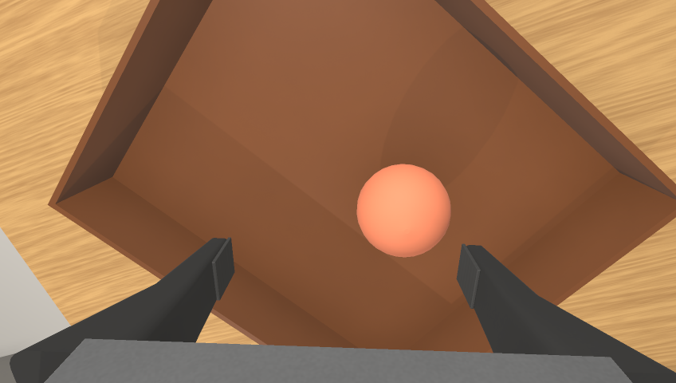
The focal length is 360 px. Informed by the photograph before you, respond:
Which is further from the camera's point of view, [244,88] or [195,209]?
[195,209]

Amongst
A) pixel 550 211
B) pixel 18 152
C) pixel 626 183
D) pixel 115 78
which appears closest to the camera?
pixel 115 78

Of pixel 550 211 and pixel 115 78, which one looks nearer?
pixel 115 78

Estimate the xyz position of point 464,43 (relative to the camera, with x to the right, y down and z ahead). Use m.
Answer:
(0.073, -0.085, 0.208)

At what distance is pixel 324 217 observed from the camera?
10.05 inches

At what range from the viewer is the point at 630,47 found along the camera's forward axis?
0.204 meters

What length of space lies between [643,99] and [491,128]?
0.287 ft

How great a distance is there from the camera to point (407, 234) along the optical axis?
193 mm

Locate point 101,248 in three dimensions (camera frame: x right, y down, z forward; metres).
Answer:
(-0.187, 0.045, 0.286)

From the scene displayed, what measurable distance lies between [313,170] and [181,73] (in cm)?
10.3

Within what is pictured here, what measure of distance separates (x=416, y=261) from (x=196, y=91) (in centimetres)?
19.0

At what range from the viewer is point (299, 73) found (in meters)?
0.222

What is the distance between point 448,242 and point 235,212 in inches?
6.03

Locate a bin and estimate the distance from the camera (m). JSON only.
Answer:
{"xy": [306, 140], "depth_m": 0.237}

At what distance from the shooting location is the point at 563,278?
210 millimetres

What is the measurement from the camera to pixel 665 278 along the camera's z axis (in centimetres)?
25.2

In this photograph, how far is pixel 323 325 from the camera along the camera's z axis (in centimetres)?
28.7

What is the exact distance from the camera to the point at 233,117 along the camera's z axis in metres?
0.235

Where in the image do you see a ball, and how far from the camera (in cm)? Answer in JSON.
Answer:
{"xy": [403, 210], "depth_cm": 19.1}
